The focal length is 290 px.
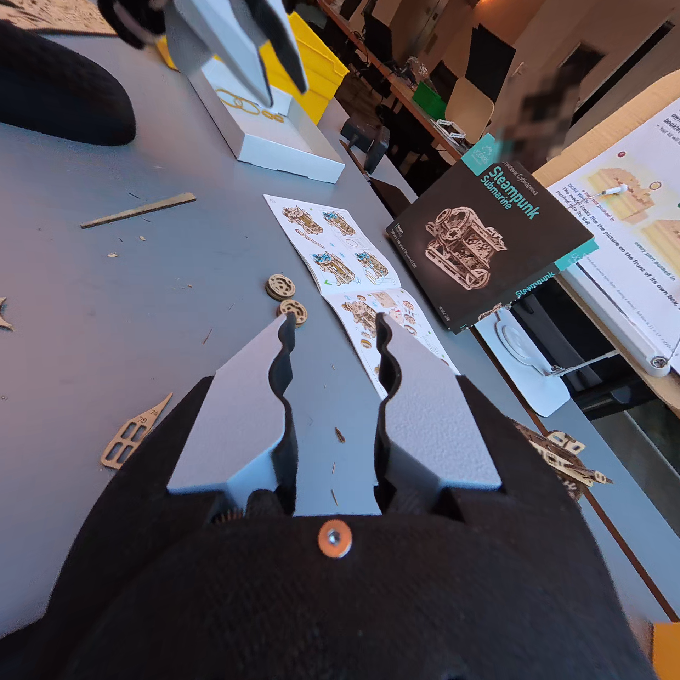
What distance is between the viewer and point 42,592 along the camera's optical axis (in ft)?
0.363

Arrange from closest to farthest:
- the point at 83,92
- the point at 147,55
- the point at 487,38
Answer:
the point at 83,92 < the point at 147,55 < the point at 487,38

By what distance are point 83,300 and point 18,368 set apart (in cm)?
5.1

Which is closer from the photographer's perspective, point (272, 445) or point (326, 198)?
point (272, 445)

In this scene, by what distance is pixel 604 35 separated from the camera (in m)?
3.205

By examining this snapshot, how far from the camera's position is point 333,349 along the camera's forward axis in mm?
262

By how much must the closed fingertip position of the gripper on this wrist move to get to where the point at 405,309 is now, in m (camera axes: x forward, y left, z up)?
(0.199, -0.083, 0.025)

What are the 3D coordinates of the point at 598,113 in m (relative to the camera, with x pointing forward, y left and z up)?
(3.348, -3.032, 2.653)

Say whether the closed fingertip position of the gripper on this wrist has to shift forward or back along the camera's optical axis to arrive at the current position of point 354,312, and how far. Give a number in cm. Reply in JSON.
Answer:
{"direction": "forward", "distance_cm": 14.3}

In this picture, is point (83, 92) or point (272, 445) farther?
point (83, 92)

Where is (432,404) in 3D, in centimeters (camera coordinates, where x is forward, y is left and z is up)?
(8.2, -2.7, -1.9)

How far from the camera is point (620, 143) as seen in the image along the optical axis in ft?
1.094

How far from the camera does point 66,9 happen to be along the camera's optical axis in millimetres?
326

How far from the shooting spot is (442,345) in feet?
1.191

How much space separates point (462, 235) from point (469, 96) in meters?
2.046

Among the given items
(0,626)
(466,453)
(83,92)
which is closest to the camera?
(466,453)

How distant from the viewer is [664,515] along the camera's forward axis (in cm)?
218.5

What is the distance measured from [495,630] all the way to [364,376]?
224 millimetres

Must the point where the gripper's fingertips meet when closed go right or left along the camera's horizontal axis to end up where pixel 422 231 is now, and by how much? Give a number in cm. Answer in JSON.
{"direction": "right", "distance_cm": 11.9}

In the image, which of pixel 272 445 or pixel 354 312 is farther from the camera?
pixel 354 312

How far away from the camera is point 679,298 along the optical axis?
29.3 centimetres

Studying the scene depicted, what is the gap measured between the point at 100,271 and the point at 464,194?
397 millimetres

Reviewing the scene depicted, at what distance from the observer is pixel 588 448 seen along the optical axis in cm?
41.4

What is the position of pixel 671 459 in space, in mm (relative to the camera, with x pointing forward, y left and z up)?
(2924, -3399, -1221)

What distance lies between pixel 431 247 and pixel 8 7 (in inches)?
19.80

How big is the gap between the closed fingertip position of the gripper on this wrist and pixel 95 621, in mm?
128

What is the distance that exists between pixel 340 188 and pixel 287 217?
0.176 metres
